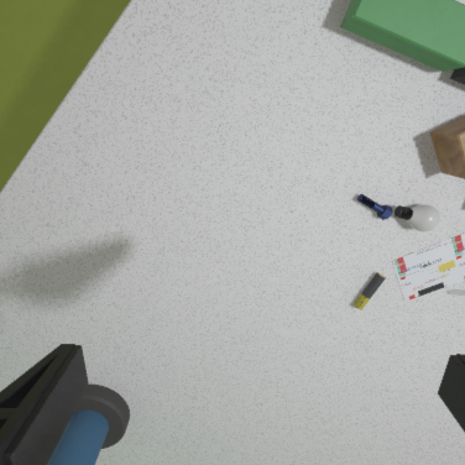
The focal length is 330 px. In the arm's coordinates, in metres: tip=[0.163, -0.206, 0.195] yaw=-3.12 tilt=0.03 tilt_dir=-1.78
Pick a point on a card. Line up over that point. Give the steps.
Card: at (439, 265)
Where the gripper would land: (240, 189)
Offset right in the image ≈ 0.212 m
Offset up in the image ≈ -0.076 m
Image right, in the arm's axes = (cos(yaw), sin(yaw)) = (cos(-3.12), sin(-3.12)) = (-1.000, -0.022)
Image up, in the arm's axes = (-sin(yaw), cos(yaw)) = (0.022, -1.000)
Move = offset right * image right + offset up * image up = 0.212 * (-1.000, -0.022) + (-0.076) * (0.022, -1.000) = (-0.214, 0.071) m
New position = tip + move = (0.163, -0.206) + (-0.214, 0.071) = (-0.051, -0.135) m
Distance to move = sqrt((-0.214)^2 + 0.071^2) = 0.225 m
Already lined up (within 0.02 m)? 0.225 >= 0.02, so no
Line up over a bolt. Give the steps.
Bolt: at (376, 207)
Where the gripper would land: (240, 189)
Offset right in the image ≈ 0.132 m
Offset up in the image ≈ -0.012 m
Image right, in the arm's axes = (cos(yaw), sin(yaw)) = (cos(-3.12), sin(-3.12)) = (-1.000, -0.022)
Image up, in the arm's axes = (-sin(yaw), cos(yaw)) = (0.022, -1.000)
Move = offset right * image right + offset up * image up = 0.132 * (-1.000, -0.022) + (-0.012) * (0.022, -1.000) = (-0.132, 0.009) m
New position = tip + move = (0.163, -0.206) + (-0.132, 0.009) = (0.031, -0.197) m
Distance to move = sqrt((-0.132)^2 + 0.009^2) = 0.132 m
Already lined up (within 0.02 m)? 0.132 >= 0.02, so no
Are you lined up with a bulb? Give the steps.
Bulb: at (419, 217)
Where the gripper would land: (240, 189)
Offset right in the image ≈ 0.168 m
Offset up in the image ≈ -0.017 m
Image right, in the arm's axes = (cos(yaw), sin(yaw)) = (cos(-3.12), sin(-3.12)) = (-1.000, -0.022)
Image up, in the arm's axes = (-sin(yaw), cos(yaw)) = (0.022, -1.000)
Move = offset right * image right + offset up * image up = 0.168 * (-1.000, -0.022) + (-0.017) * (0.022, -1.000) = (-0.168, 0.013) m
New position = tip + move = (0.163, -0.206) + (-0.168, 0.013) = (-0.005, -0.193) m
Distance to move = sqrt((-0.168)^2 + 0.013^2) = 0.169 m
Lined up (within 0.02 m)? 0.169 >= 0.02, so no
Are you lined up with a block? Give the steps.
Block: at (414, 20)
Where the gripper would land: (240, 189)
Offset right in the image ≈ 0.125 m
Offset up in the image ≈ 0.138 m
Image right, in the arm's axes = (cos(yaw), sin(yaw)) = (cos(-3.12), sin(-3.12)) = (-1.000, -0.022)
Image up, in the arm's axes = (-sin(yaw), cos(yaw)) = (0.022, -1.000)
Move = offset right * image right + offset up * image up = 0.125 * (-1.000, -0.022) + 0.138 * (0.022, -1.000) = (-0.122, -0.141) m
New position = tip + move = (0.163, -0.206) + (-0.122, -0.141) = (0.041, -0.347) m
Distance to move = sqrt((-0.122)^2 + (-0.141)^2) = 0.186 m
Lined up (within 0.02 m)? 0.186 >= 0.02, so no
